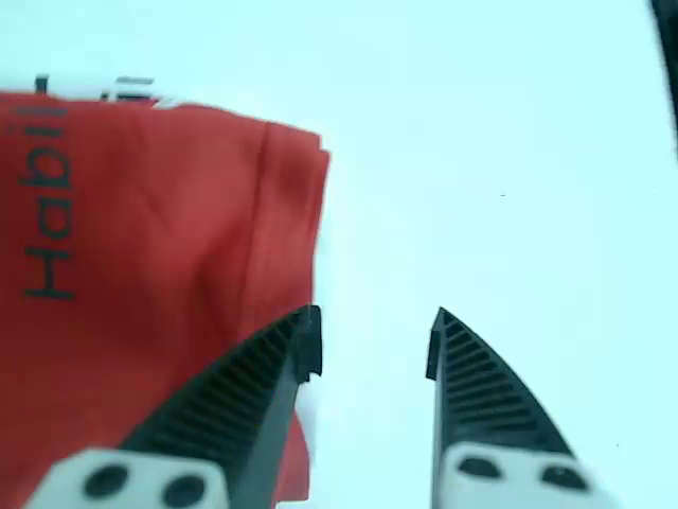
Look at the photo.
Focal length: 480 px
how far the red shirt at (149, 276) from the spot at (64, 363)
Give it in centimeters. 4.1 centimeters
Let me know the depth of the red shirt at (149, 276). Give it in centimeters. 15.8 centimeters
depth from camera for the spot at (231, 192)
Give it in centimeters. 16.6 centimeters
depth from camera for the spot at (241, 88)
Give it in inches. 7.5 inches
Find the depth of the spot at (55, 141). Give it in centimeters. 14.9 centimeters
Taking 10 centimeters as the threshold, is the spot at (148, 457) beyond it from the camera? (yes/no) No
